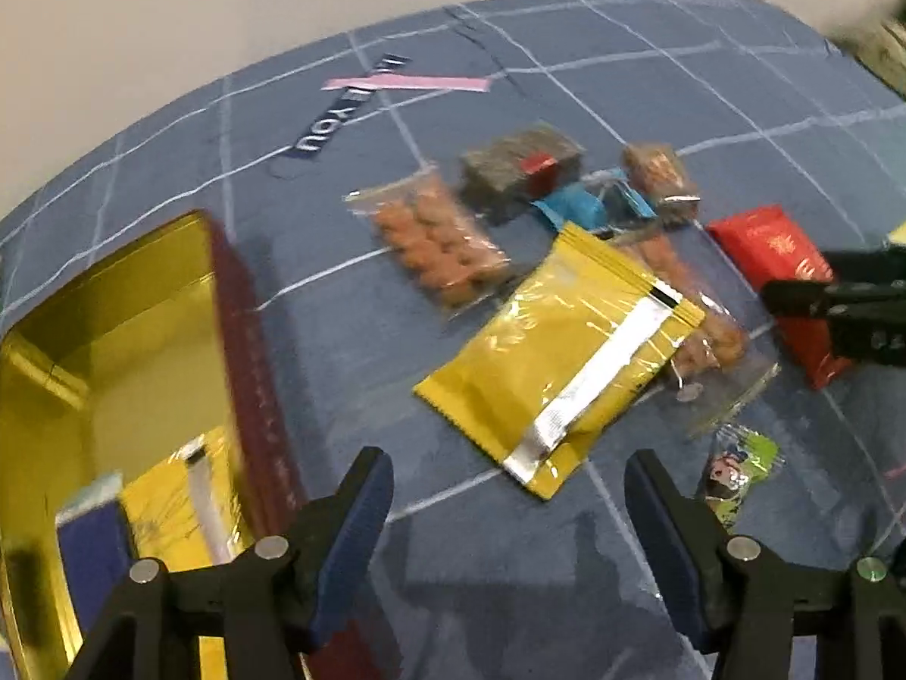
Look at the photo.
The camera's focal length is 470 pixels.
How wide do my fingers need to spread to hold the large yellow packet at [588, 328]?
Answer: Just about 0.062 metres.
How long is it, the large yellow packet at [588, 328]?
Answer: That's around 0.097 metres.
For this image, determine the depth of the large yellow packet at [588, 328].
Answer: The depth is 0.180 metres.
